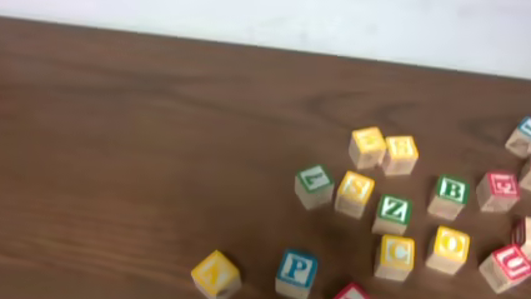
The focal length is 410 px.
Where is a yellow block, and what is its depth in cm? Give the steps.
Position in the image: (451, 245)
Opposite edges: (437, 239), (468, 249)
Span in pixels = sqrt((468 - 437)^2 + (249 - 239)^2) = 33 px
True span ≈ 2.9 cm
Distance = focal length * true span / span in pixels = 410 * 2.9 / 33 = 36.0 cm
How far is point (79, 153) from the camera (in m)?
0.449
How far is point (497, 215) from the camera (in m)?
0.429
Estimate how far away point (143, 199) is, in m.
0.420
